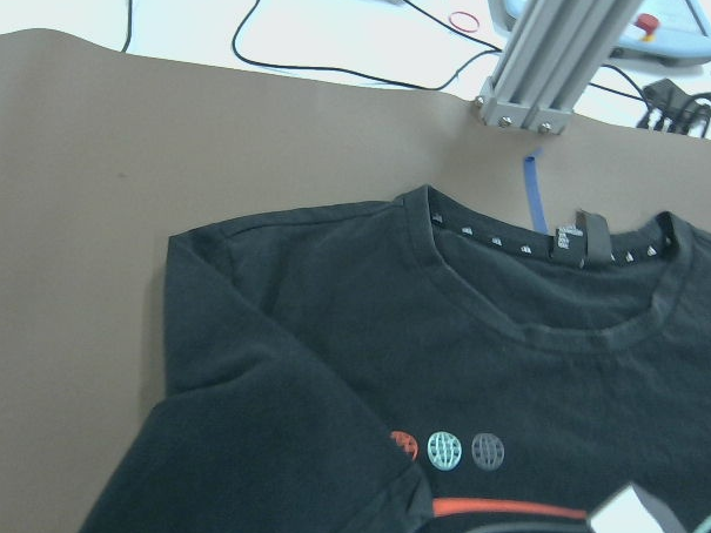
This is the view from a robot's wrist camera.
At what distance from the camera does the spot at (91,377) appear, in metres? 0.272 meters.
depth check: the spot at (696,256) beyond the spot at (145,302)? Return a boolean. True
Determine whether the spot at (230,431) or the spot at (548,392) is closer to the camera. The spot at (230,431).
